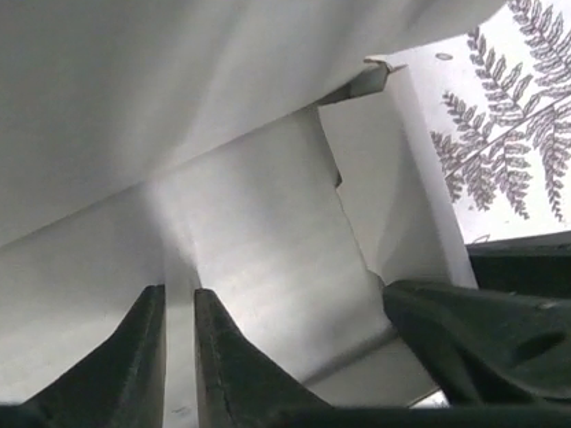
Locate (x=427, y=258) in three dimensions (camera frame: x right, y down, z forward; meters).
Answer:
(0.034, 0.011, 0.153)

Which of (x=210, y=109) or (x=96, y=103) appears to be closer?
(x=96, y=103)

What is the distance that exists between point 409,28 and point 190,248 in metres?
0.07

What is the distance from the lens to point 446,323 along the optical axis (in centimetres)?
12.6

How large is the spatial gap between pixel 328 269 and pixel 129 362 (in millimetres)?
82

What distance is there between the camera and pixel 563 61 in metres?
0.19

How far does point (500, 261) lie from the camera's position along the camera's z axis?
149 mm

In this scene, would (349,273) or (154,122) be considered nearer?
(154,122)

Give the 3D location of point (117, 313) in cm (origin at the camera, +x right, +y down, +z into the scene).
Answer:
(-4.3, 2.5, 14.5)

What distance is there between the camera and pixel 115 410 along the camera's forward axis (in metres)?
0.07

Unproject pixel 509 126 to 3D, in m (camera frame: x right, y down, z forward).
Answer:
(0.065, -0.025, 0.186)

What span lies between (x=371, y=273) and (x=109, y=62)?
0.10 metres

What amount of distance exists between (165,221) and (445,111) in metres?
0.09

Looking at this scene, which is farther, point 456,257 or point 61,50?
point 456,257

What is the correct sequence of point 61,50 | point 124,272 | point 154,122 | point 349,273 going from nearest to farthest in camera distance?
point 61,50 < point 154,122 < point 124,272 < point 349,273

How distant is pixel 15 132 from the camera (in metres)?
0.10

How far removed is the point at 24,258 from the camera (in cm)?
13.4

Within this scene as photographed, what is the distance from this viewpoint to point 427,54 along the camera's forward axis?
172mm

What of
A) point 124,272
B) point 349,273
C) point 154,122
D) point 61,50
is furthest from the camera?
point 349,273

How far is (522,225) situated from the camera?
19.2 centimetres

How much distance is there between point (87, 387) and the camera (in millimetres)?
81

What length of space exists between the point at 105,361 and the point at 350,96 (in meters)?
0.09

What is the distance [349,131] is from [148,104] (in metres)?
0.06
